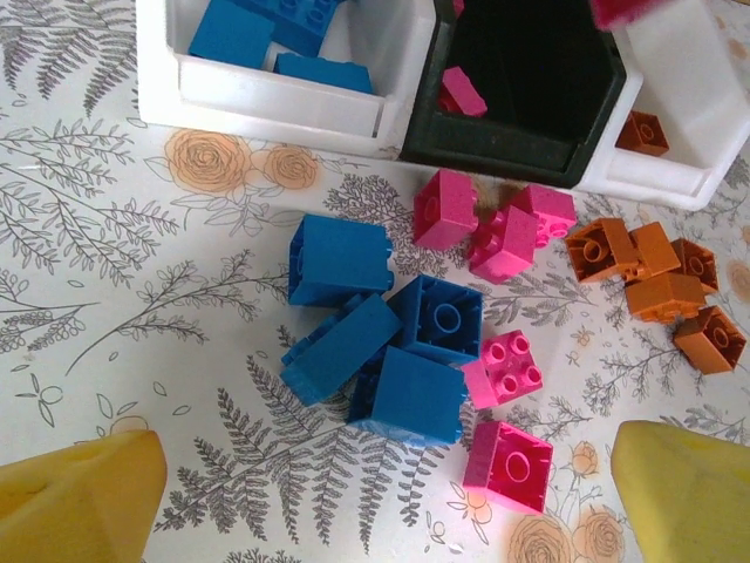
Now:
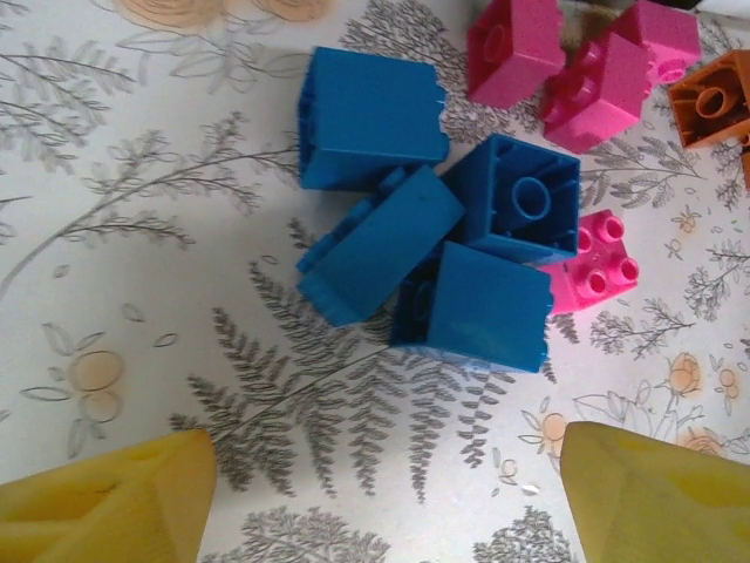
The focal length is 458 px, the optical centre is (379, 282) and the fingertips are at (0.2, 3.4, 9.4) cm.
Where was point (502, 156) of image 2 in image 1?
[427, 289]
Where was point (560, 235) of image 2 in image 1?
[468, 344]
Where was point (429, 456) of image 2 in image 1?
[374, 514]
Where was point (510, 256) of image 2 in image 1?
[432, 357]
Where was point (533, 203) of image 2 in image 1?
[449, 321]
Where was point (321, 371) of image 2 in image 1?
[294, 440]
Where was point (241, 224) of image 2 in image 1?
[244, 328]
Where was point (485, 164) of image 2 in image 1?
[416, 294]
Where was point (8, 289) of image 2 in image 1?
[74, 367]
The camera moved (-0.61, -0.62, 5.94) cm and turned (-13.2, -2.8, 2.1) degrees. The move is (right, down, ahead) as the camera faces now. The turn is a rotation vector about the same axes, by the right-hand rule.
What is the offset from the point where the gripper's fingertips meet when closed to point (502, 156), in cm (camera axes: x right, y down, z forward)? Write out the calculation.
In image 1: (427, 289)
Lens distortion: small
With the camera's turn undone = (427, 289) rotated by (13.2, 2.8, -2.1) degrees = (450, 179)
Disparity in x = 450 - 502 = -52 px
Pixels from centre = 450 - 379 = 71 px
Depth = (focal length * move right - pixels from centre * move ahead) / disparity = (458 * (-0.61) - 71 * 5.94) / (-52) = (-279.38 - 421.74) / (-52) = -701.12 / (-52) = 13.5 cm
Right of the camera = (x - centre x) * depth / focal length = (502 - 379) * 13.5 / 458 = 3.6 cm
Down from the camera = (y - centre y) * depth / focal length = (156 - 282) * 13.5 / 458 = -3.7 cm
From the fingertips = (right, down, depth) - fingertips = (3.6, -3.7, 13.5) - (0.2, 3.4, 9.4) = (3.4, -7.1, 4.1) cm
Is that point where the fingertips would close? no
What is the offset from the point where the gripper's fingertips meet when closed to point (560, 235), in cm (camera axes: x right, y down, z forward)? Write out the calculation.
In image 1: (468, 344)
Lens distortion: small
With the camera's turn undone = (468, 344) rotated by (13.2, 2.8, -2.1) degrees = (491, 234)
Disparity in x = 491 - 560 = -69 px
Pixels from centre = 491 - 379 = 112 px
Depth = (focal length * move right - pixels from centre * move ahead) / disparity = (458 * (-0.61) - 112 * 5.94) / (-69) = (-279.38 - 665.28) / (-69) = -944.66 / (-69) = 13.7 cm
Right of the camera = (x - centre x) * depth / focal length = (560 - 379) * 13.7 / 458 = 5.4 cm
Down from the camera = (y - centre y) * depth / focal length = (235 - 282) * 13.7 / 458 = -1.4 cm
From the fingertips = (right, down, depth) - fingertips = (5.4, -1.4, 13.7) - (0.2, 3.4, 9.4) = (5.2, -4.8, 4.3) cm
Is that point where the fingertips would close? no
